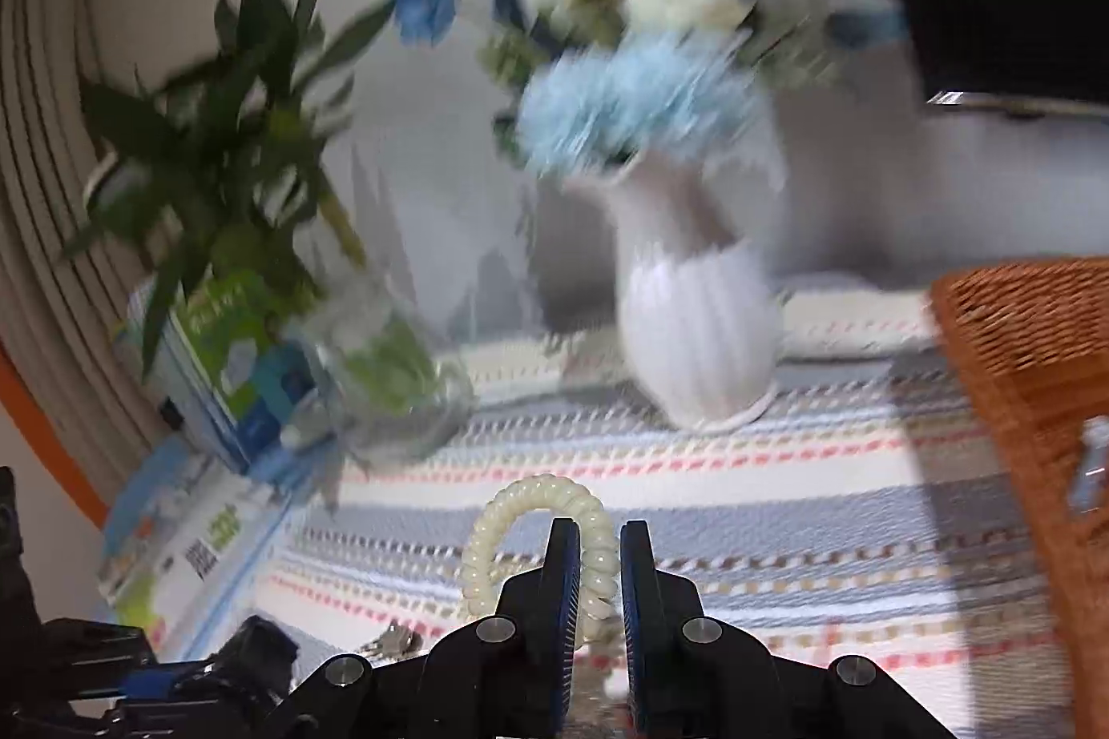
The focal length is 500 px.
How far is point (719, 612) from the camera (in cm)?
20.4
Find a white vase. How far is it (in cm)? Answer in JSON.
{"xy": [700, 322], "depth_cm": 24.6}
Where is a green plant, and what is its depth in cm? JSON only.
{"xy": [219, 151], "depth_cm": 21.9}
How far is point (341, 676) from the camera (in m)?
0.061
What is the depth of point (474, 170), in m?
0.407
